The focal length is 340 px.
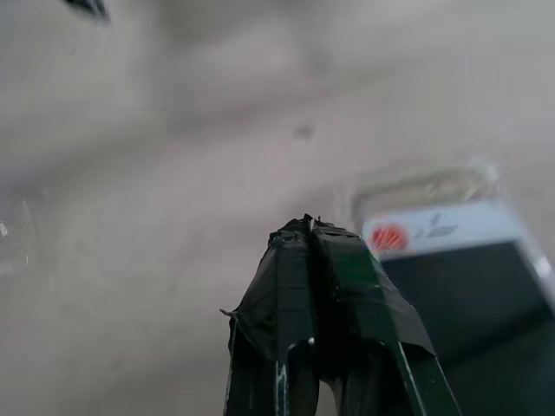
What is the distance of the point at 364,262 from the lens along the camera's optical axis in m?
0.07

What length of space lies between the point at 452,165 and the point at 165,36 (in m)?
0.15

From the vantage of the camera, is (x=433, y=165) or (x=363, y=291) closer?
(x=363, y=291)

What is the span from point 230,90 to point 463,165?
10.3cm

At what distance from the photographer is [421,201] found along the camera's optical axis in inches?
4.85

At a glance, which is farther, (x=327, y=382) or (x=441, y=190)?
(x=441, y=190)

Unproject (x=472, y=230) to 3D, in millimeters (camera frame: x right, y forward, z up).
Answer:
(67, 115, -8)

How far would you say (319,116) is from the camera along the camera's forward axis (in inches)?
5.71

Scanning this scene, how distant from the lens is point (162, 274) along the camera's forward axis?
0.405 ft

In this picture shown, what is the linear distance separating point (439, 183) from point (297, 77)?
0.252 feet

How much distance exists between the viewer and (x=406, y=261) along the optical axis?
113 mm

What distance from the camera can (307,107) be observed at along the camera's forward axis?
148 mm

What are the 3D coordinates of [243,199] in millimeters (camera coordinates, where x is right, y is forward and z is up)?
(-12, 133, 3)

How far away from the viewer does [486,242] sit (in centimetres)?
11.3

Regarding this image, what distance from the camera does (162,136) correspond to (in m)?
0.15

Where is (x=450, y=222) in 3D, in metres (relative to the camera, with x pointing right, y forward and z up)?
(0.061, 0.118, -0.005)

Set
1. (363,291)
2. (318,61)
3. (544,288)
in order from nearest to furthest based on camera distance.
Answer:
(363,291), (544,288), (318,61)

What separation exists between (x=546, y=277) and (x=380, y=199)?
0.185 feet

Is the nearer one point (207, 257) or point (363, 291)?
point (363, 291)

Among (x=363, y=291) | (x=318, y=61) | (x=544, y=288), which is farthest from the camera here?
(x=318, y=61)

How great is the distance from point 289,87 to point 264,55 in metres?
0.02

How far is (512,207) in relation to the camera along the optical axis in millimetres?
118
